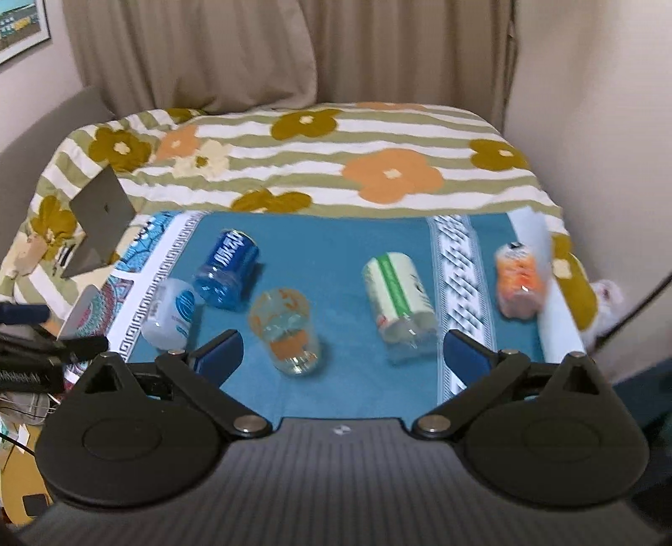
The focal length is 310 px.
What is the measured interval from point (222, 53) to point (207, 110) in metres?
0.396

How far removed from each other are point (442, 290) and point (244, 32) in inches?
52.68

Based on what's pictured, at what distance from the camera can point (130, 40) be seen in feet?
3.329

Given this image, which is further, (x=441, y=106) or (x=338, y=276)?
(x=441, y=106)

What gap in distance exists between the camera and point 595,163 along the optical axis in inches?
25.84

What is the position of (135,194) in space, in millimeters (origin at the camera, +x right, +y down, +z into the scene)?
(-736, -228, 933)

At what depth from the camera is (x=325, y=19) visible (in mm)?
1071

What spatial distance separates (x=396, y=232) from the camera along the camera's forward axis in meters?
0.461

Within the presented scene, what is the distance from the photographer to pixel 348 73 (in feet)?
4.170

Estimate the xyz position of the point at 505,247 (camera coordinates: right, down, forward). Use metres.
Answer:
(0.210, -0.014, 0.363)

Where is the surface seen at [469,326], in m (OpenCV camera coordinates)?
(0.153, 0.081, 0.345)

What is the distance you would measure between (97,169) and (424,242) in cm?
125.7

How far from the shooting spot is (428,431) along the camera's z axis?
0.054 meters

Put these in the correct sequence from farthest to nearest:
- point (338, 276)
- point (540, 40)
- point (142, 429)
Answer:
point (540, 40) → point (338, 276) → point (142, 429)

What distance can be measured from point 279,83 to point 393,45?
545 mm

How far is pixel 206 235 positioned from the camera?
0.485m

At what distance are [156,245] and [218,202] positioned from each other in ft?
1.349

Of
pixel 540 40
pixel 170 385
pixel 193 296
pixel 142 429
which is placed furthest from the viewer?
pixel 540 40

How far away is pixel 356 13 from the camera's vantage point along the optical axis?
1.037 m

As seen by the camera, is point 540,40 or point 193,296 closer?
point 193,296

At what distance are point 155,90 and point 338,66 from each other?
96.1 centimetres

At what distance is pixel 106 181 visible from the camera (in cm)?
74.1

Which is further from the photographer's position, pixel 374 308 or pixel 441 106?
pixel 441 106
